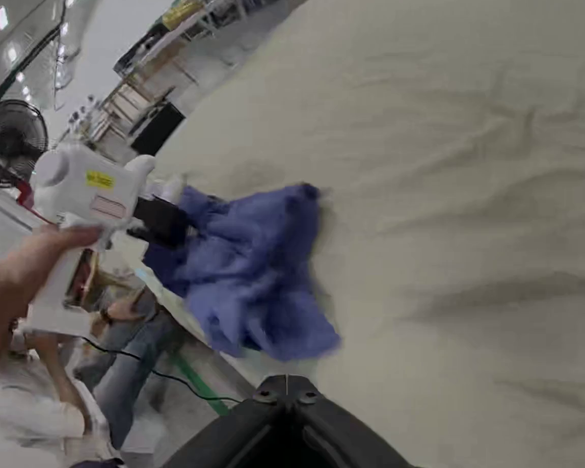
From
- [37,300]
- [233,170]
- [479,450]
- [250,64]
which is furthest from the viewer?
[250,64]

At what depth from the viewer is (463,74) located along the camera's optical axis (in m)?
0.347

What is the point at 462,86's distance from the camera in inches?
13.26

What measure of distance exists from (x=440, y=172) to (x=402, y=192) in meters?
0.049

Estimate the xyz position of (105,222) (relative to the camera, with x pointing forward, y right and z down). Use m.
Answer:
(0.253, -0.187, -0.014)

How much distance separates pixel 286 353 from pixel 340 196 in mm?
195

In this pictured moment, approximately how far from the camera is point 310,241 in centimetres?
33.6

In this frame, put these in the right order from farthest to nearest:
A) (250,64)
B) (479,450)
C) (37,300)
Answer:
(250,64), (37,300), (479,450)

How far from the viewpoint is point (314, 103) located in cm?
50.5

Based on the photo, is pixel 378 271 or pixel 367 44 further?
pixel 367 44

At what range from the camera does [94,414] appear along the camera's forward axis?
61.2 centimetres

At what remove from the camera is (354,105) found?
437 millimetres

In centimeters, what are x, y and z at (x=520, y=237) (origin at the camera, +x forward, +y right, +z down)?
(21.1, 20.7, 0.0)

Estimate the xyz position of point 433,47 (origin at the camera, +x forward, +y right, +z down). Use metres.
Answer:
(0.420, 0.257, -0.343)

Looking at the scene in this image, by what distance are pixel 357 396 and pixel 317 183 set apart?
0.266 m

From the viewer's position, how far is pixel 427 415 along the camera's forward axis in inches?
7.19

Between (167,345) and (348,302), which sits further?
(167,345)

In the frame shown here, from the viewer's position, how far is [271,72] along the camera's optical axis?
715mm

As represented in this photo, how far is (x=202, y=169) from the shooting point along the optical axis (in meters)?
0.598

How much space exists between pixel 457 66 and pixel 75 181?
0.533 m

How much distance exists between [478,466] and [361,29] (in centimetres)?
83.1

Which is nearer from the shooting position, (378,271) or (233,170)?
(378,271)

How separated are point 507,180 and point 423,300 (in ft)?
0.509
